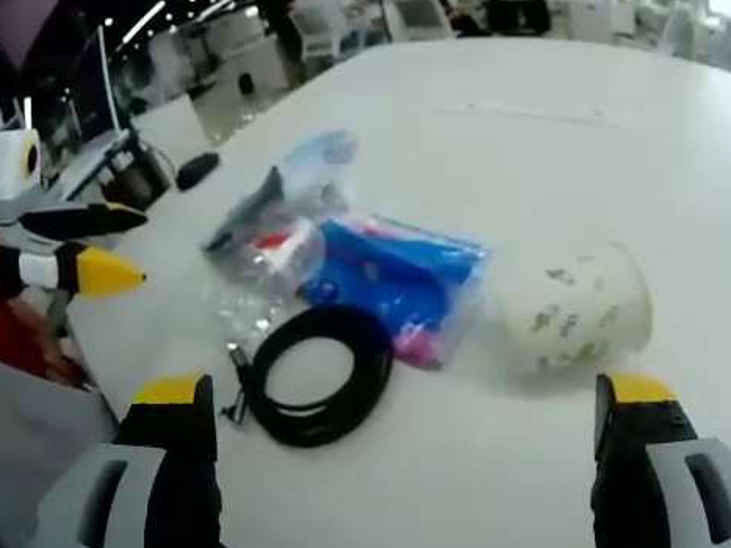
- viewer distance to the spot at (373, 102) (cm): 55
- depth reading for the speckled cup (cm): 14
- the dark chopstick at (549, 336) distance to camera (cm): Dark chopstick not visible.
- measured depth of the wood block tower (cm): Not in this picture.
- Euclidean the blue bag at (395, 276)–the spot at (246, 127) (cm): 60
